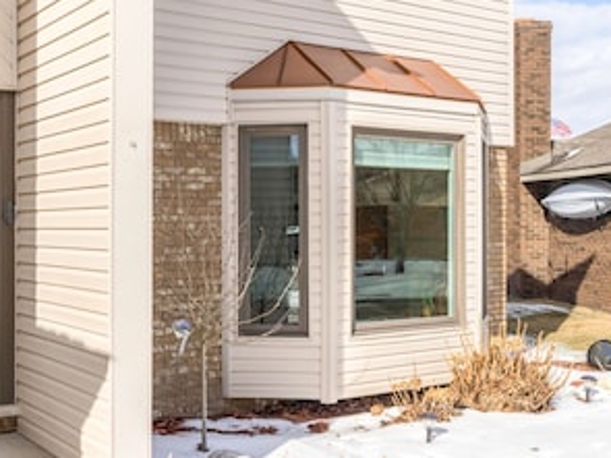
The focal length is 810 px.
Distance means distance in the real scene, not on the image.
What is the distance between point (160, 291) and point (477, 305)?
3.15 meters

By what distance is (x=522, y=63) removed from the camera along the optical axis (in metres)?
16.8

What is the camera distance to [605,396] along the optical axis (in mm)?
7589

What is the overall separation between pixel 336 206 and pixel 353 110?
82 centimetres

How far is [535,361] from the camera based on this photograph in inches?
285

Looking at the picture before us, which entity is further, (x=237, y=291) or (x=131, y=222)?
(x=237, y=291)

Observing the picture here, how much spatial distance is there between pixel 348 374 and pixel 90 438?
2841mm

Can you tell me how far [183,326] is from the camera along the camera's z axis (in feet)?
16.9

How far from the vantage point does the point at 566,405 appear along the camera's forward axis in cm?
726

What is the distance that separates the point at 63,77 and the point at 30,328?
1.67 m

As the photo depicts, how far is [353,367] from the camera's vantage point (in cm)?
689

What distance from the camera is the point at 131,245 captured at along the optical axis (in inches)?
171

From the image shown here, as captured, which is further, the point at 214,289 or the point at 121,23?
the point at 214,289

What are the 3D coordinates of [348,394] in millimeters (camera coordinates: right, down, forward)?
(357, 1400, 6867)

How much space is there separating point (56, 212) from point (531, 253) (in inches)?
514

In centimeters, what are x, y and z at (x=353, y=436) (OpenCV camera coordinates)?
(35, 158, 622)

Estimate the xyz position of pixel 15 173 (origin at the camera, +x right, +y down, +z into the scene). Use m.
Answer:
(-1.99, -0.38, 5.37)

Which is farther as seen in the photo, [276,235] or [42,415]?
[276,235]

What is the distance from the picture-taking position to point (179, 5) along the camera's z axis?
6.67 meters

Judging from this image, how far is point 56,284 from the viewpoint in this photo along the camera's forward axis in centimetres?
487

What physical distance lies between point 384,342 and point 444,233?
1286 millimetres
